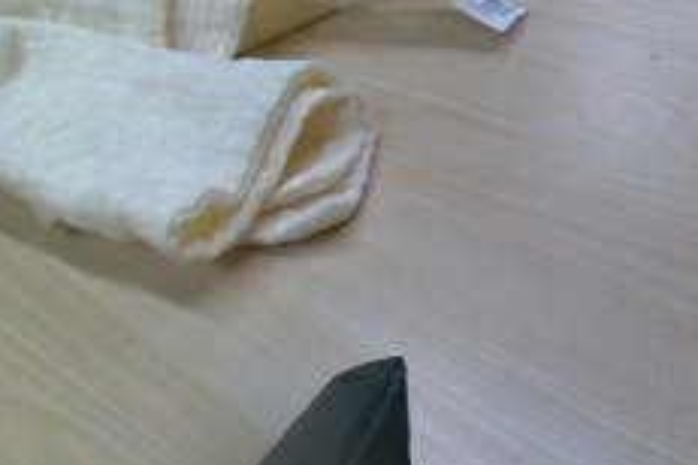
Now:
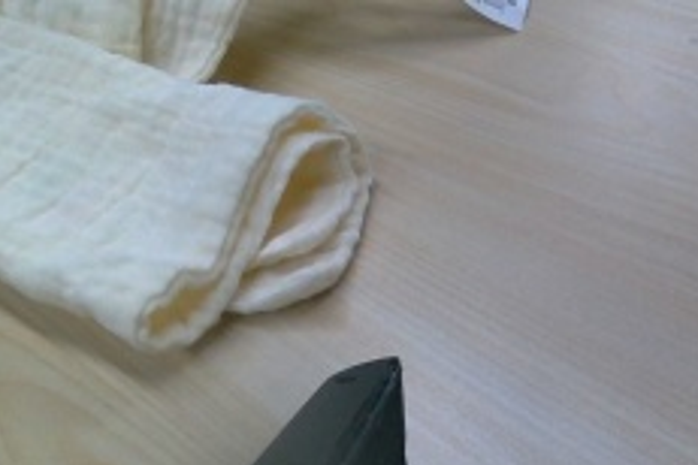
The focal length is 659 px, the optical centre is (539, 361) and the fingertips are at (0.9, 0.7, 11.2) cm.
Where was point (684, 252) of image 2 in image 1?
[642, 256]
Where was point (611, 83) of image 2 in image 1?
[574, 100]
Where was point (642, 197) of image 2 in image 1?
[603, 206]
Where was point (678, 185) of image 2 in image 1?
[637, 194]
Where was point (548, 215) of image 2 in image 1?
[515, 226]
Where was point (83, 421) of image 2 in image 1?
[69, 434]
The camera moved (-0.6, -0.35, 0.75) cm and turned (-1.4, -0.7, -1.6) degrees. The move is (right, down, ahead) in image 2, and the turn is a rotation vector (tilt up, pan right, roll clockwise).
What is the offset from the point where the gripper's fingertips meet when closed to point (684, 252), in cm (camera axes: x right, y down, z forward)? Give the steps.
Match in image 1: (642, 256)
Lens distortion: small
Without the rotation = (642, 256) rotated by (1.4, 0.7, 1.6) degrees = (654, 242)
Disparity in x = 654 − 684 = -30 px
Pixels from centre = 654 − 539 = 115 px
Depth = (focal length × move right − pixels from centre × move ahead) / disparity = (659 × (-0.6) − 115 × 0.75) / (-30) = (-395.4 − 86.25) / (-30) = -481.65 / (-30) = 16.1 cm
Right of the camera = (x − centre x) × depth / focal length = (684 − 539) × 16.1 / 659 = 3.5 cm
Down from the camera = (y − centre y) × depth / focal length = (252 − 361) × 16.1 / 659 = -2.7 cm
Offset = (right, down, depth) − fingertips = (3.5, -2.7, 16.1) − (0.9, 0.7, 11.2) = (2.6, -3.4, 4.9) cm
Between the fingers? no
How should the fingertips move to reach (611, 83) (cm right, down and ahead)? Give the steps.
Match in image 1: (574, 100)
Lens distortion: small
Without the rotation = (574, 100) rotated by (1.4, 0.7, 1.6) degrees = (590, 82)
Disparity in x = 590 − 611 = -21 px
Pixels from centre = 590 − 539 = 51 px
Depth = (focal length × move right − pixels from centre × move ahead) / disparity = (659 × (-0.6) − 51 × 0.75) / (-21) = (-395.4 − 38.25) / (-21) = -433.65 / (-21) = 20.6 cm
Right of the camera = (x − centre x) × depth / focal length = (611 − 539) × 20.6 / 659 = 2.3 cm
Down from the camera = (y − centre y) × depth / focal length = (83 − 361) × 20.6 / 659 = -8.7 cm
Offset = (right, down, depth) − fingertips = (2.3, -8.7, 20.6) − (0.9, 0.7, 11.2) = (1.4, -9.4, 9.4) cm
Between the fingers? no
